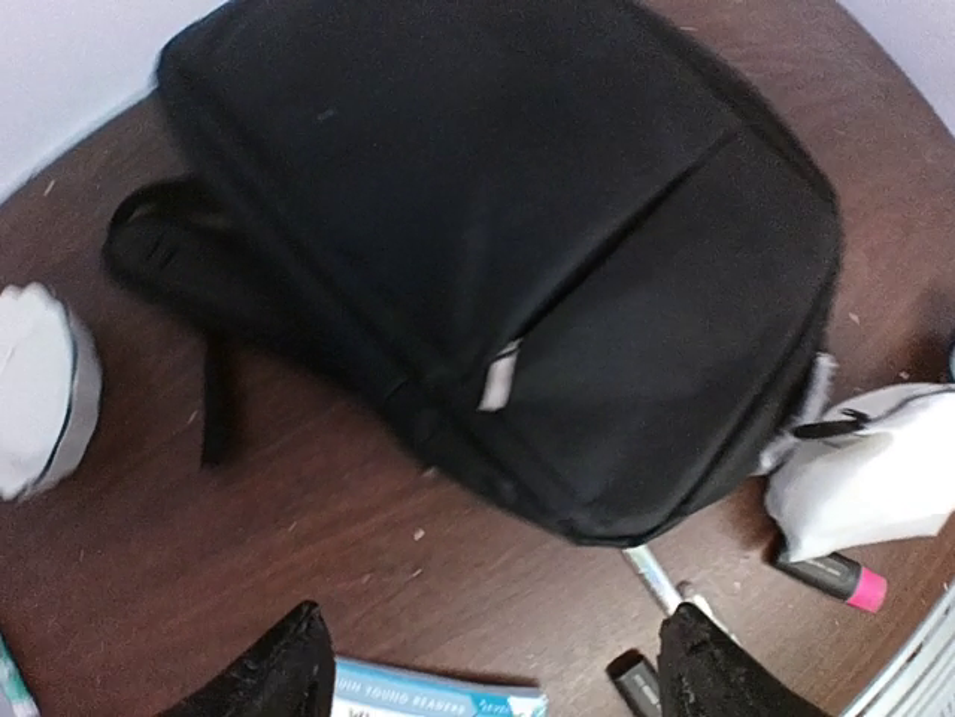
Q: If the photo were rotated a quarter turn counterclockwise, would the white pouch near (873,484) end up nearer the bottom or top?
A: top
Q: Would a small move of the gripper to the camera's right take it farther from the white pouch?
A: no
